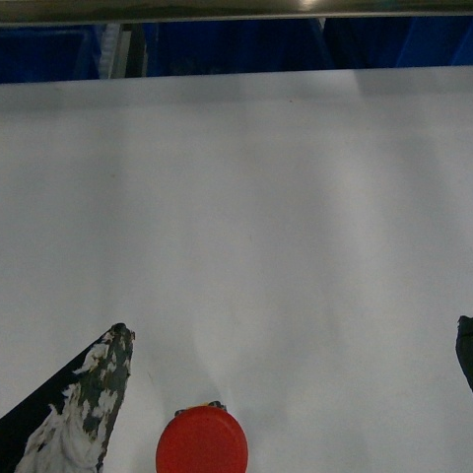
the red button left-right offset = Left by 0.03 m
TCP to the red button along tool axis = 0.02 m
